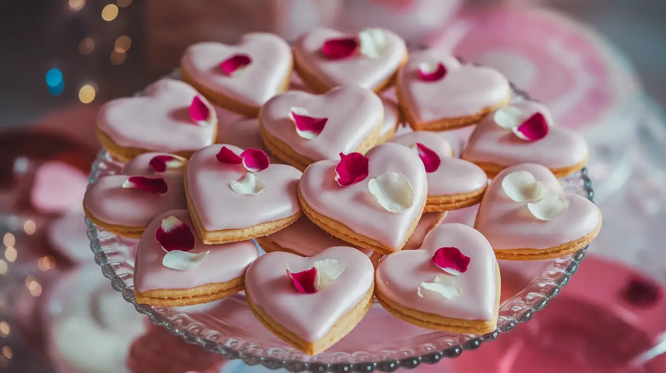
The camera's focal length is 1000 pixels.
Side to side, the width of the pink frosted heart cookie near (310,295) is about 60 millimeters.
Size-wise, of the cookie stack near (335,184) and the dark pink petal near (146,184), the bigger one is the cookie stack.
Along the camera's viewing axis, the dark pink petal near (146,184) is 527 millimeters out.
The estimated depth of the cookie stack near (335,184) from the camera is 504 millimeters.
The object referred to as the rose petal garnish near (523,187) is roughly 24 millimeters long.
